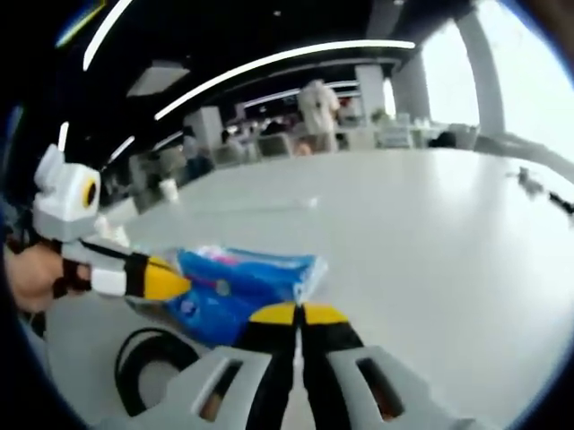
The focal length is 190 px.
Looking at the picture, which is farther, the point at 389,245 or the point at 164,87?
the point at 164,87

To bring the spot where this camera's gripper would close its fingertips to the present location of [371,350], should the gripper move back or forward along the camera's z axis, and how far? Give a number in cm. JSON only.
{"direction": "back", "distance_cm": 7.1}

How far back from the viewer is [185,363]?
4.09 inches

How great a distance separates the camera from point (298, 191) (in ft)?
1.43

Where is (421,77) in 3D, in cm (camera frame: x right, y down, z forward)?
(265.4, -300.0, 252.6)

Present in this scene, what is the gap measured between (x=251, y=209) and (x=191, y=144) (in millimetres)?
3362

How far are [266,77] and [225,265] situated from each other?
5.33 meters

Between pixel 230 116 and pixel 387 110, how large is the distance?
404.1 cm

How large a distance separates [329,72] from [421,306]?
5635 mm

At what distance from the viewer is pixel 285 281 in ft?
0.44

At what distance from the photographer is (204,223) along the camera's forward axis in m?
0.38

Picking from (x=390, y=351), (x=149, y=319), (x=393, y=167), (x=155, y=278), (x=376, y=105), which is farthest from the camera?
(x=376, y=105)

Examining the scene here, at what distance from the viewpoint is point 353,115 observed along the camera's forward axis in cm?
458.0

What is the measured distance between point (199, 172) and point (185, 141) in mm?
683

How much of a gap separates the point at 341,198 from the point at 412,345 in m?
0.29

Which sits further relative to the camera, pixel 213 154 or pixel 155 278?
pixel 213 154

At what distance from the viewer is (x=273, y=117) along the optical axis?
2.97 m

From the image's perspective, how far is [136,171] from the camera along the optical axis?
11.814 ft

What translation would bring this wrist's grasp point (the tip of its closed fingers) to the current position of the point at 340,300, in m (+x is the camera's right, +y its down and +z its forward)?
(0.029, 0.018, 0.030)

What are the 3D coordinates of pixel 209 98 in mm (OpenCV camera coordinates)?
(-2373, -3323, 4086)

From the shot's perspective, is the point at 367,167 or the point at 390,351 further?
the point at 367,167

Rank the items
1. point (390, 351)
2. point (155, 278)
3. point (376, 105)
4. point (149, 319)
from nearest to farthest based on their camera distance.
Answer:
point (390, 351) < point (155, 278) < point (149, 319) < point (376, 105)

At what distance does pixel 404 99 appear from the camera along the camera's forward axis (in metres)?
3.74

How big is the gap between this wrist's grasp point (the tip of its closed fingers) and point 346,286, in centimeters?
5.7

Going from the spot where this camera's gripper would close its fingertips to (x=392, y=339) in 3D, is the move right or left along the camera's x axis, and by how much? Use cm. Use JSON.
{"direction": "right", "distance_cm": 6.1}

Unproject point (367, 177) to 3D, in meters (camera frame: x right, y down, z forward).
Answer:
(0.175, -0.100, 0.438)

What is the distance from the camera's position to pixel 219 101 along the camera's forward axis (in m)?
4.36
